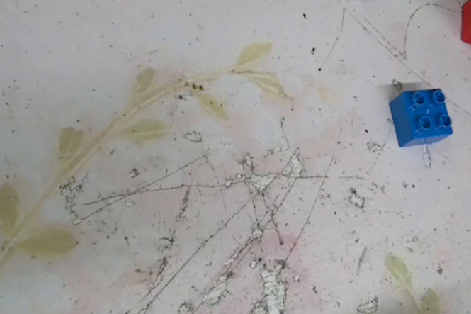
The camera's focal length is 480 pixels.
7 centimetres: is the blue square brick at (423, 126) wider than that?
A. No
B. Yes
A
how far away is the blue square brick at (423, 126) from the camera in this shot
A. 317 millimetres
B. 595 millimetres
A
